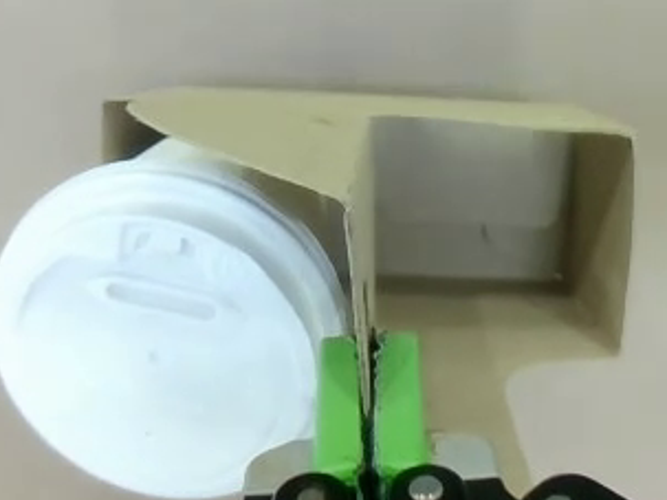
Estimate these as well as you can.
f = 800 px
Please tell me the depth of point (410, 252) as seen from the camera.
416 mm.
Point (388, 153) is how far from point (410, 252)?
53 mm.
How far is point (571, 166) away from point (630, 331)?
102 mm.
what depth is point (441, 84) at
396 mm.
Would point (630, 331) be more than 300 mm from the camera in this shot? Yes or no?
Yes.
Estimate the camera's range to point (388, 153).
404 mm.
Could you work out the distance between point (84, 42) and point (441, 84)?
186 mm.
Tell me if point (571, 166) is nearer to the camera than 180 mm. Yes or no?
No.
